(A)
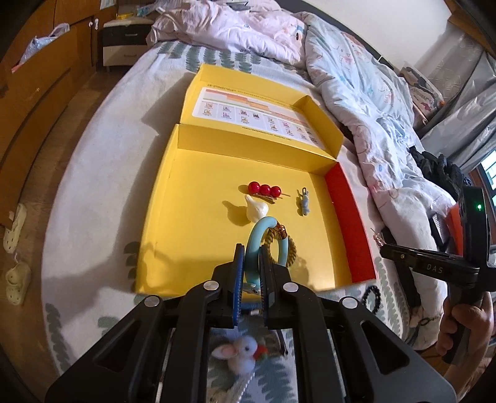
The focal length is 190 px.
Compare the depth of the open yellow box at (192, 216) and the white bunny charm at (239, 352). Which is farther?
the open yellow box
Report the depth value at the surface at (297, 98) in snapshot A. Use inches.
about 19.8 in
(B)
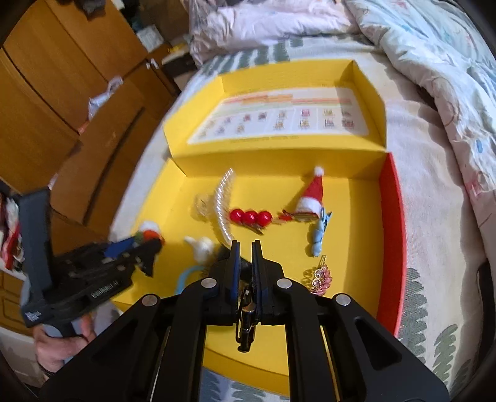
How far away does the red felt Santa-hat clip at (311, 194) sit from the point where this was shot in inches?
about 8.1 in
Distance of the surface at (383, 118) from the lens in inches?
about 6.2 in
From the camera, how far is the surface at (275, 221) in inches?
about 9.1 in
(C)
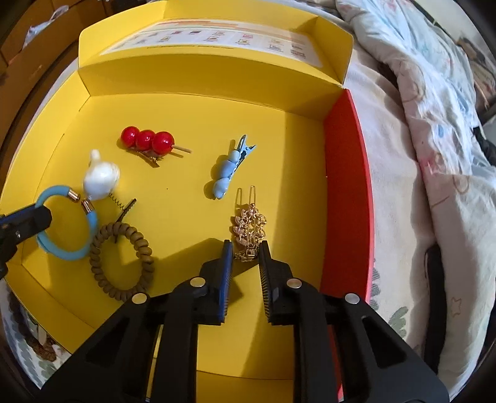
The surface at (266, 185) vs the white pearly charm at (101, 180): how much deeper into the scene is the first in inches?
about 1.6 in
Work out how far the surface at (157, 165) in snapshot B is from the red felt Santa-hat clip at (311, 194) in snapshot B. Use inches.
about 12.6 in
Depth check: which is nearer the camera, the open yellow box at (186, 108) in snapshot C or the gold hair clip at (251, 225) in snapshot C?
the gold hair clip
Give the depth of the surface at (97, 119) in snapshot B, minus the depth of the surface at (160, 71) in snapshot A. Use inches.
10.7 in
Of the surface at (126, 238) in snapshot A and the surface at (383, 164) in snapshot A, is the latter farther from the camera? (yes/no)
yes
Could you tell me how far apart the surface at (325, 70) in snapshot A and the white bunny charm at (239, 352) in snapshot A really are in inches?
about 38.4 in
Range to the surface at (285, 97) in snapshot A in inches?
about 19.4 in
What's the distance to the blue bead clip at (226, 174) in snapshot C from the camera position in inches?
about 5.4 in
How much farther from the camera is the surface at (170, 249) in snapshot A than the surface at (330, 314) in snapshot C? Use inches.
6.4 in
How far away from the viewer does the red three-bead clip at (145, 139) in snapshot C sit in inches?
about 5.3 in
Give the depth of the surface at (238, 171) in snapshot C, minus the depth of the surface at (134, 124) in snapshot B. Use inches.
-30.9 in
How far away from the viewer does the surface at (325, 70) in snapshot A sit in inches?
about 26.0 in
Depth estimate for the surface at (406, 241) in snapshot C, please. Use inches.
about 6.3 in
